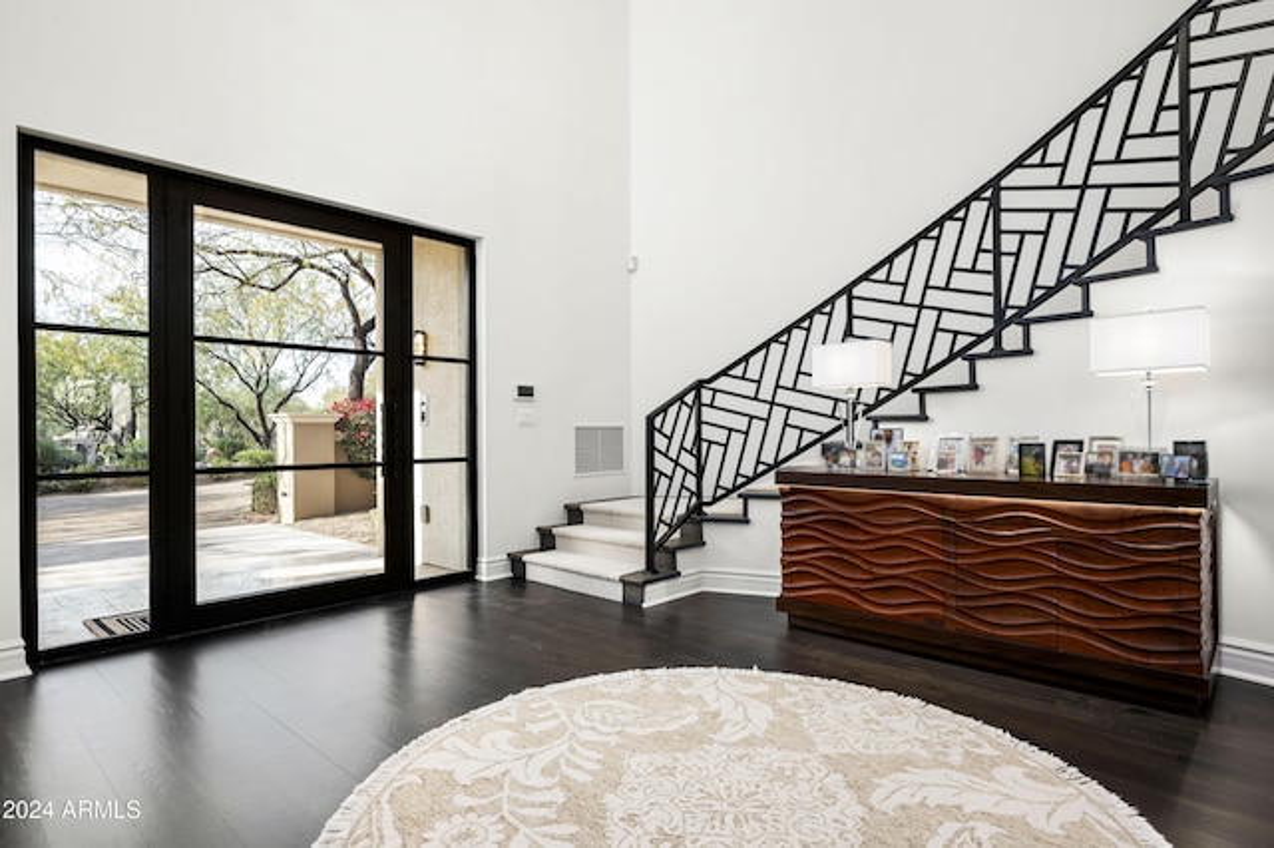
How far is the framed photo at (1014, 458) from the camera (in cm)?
344.6
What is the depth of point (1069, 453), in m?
3.230
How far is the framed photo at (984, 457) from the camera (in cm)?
356.2
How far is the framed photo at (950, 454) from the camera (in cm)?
362.1
